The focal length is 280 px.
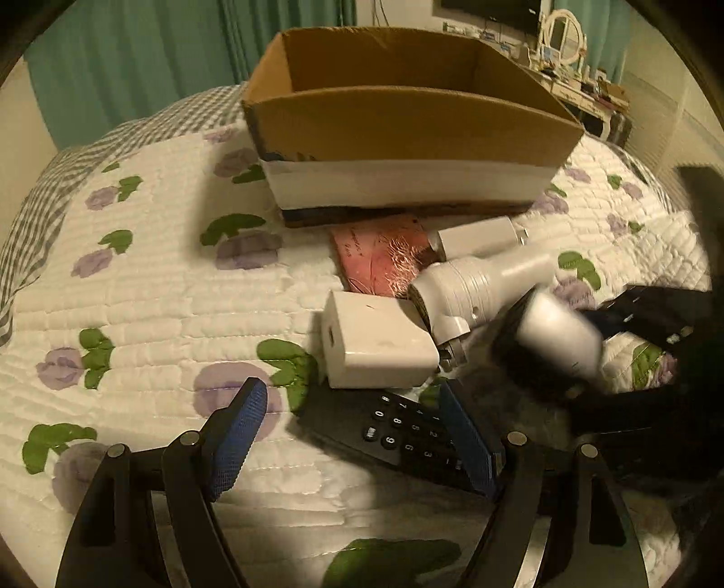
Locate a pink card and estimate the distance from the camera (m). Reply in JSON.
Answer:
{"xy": [385, 258], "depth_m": 0.183}

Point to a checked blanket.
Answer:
(40, 217)

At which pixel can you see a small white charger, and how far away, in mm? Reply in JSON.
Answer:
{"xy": [479, 235], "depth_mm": 161}

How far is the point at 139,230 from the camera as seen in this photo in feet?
0.591

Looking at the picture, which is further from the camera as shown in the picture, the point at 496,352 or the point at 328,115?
the point at 496,352

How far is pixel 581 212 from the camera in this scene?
0.660ft

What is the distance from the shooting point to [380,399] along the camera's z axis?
0.128m

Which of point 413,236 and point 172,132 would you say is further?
point 172,132

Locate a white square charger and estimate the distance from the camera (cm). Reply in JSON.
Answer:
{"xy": [375, 339], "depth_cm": 12.6}

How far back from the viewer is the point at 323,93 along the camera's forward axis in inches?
3.89

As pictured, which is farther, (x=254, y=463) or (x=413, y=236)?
(x=413, y=236)

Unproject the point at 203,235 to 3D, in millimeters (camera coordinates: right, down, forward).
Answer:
(-113, -57, 187)

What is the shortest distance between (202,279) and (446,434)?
0.170 metres

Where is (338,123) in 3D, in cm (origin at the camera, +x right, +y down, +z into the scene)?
(-0.6, -9.1, 11.5)

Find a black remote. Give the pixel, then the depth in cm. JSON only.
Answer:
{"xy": [407, 434], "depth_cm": 11.4}

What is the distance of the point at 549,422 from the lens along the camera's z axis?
0.128 m

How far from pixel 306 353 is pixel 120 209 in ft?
0.779

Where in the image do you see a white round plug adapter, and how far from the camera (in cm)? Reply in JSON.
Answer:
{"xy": [479, 284], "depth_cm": 13.9}

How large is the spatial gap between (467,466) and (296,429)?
82 mm

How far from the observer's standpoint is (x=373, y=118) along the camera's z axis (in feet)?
0.372

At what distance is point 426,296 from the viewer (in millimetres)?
141

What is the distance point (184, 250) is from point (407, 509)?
0.707 ft

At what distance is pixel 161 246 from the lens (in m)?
0.175
